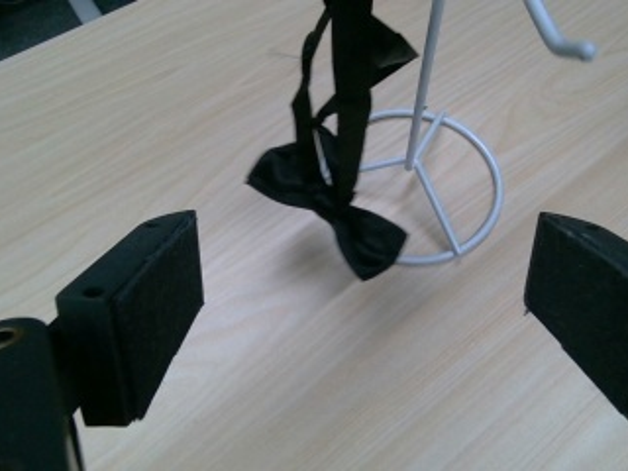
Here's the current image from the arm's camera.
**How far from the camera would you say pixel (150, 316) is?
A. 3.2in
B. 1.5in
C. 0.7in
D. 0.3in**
A

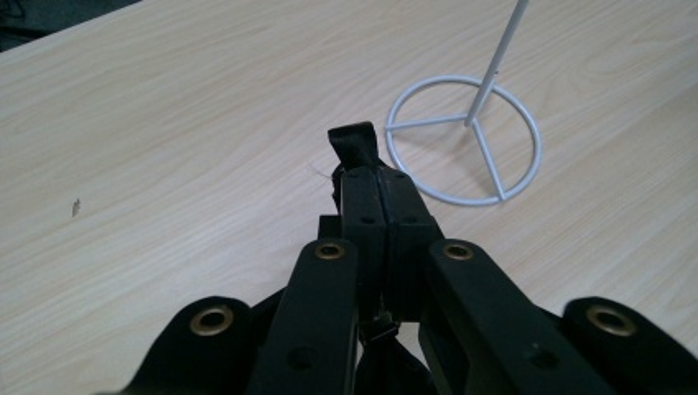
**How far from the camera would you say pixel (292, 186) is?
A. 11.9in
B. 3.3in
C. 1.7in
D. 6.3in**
A

